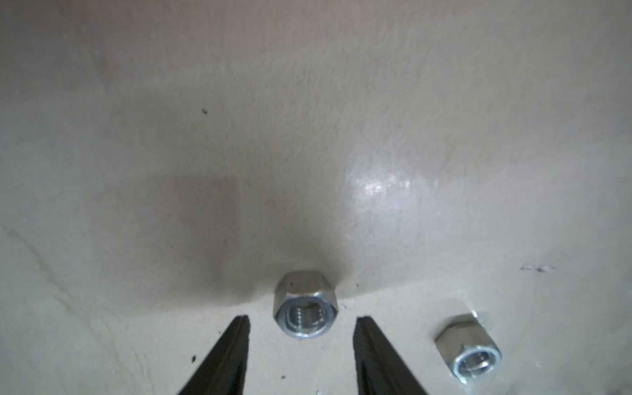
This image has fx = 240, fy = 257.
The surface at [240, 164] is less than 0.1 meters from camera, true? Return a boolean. true
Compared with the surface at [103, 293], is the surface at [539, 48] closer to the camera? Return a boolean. true
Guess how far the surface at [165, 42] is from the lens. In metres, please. 0.061
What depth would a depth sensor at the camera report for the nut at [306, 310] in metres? 0.101
